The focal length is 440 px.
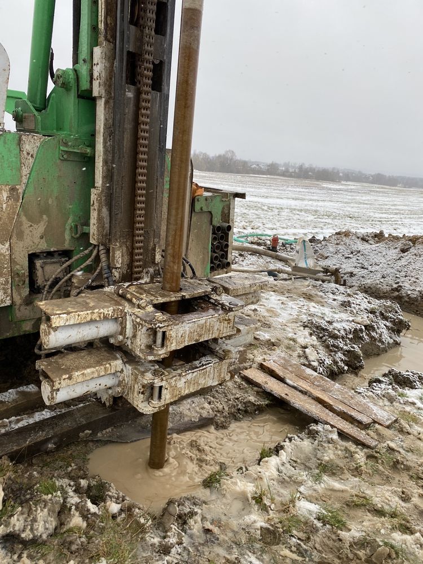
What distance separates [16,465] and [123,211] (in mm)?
1756

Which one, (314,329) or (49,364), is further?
(314,329)

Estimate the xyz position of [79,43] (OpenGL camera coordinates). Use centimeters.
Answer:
(-89, 162, -296)

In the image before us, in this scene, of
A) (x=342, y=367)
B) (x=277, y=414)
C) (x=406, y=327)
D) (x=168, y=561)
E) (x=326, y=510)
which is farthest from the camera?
(x=406, y=327)

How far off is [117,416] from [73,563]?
1.21 m

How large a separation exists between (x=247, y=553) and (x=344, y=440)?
135cm

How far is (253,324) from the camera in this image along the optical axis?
121 inches

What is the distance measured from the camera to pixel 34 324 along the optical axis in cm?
319

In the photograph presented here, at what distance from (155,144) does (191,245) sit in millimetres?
1168

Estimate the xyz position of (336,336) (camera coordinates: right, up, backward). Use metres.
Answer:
(1.53, -0.67, -5.36)

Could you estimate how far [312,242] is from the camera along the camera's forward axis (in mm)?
11617

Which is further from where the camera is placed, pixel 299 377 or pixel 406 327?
pixel 406 327

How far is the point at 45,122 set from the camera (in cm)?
326

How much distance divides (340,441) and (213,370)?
1.36 metres

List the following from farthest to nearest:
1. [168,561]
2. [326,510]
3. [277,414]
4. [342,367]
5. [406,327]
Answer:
[406,327] > [342,367] > [277,414] > [326,510] > [168,561]

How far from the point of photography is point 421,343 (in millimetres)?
6277

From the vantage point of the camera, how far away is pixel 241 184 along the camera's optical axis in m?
34.6

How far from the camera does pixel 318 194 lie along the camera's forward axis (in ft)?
112

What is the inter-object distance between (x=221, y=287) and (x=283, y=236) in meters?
10.3

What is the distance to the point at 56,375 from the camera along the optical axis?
222 centimetres

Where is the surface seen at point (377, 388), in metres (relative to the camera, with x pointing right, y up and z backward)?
(1.66, -1.06, -4.38)

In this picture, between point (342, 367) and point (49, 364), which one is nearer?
point (49, 364)

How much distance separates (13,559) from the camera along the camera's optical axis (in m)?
2.09
